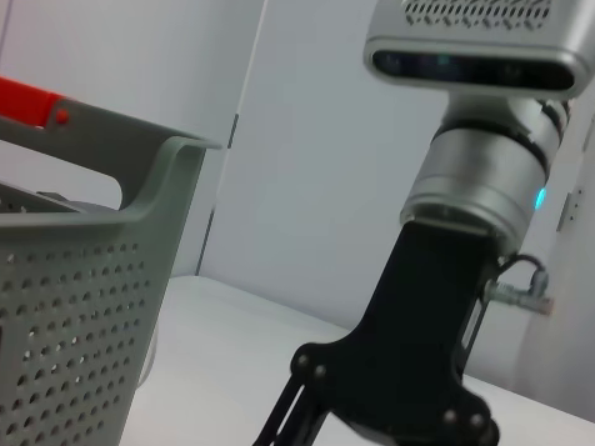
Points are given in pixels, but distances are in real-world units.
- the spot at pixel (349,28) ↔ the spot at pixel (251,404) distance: 47.6 centimeters
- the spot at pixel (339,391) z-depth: 32.7 centimeters
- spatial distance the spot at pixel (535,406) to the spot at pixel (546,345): 8.8 centimeters
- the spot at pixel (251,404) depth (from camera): 59.0 centimeters
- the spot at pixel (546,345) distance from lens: 85.3 centimeters
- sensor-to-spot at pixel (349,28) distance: 87.8 centimeters
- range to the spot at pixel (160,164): 34.2 centimeters
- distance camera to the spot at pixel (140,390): 56.0 centimeters
